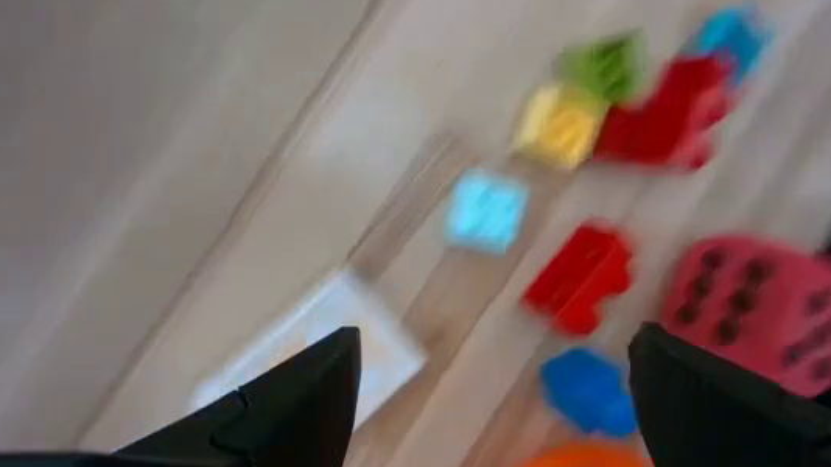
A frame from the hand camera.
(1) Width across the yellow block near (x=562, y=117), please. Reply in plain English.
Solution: I'd put it at 0.038 metres.
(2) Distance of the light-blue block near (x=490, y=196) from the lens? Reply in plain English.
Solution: Its depth is about 0.253 metres.
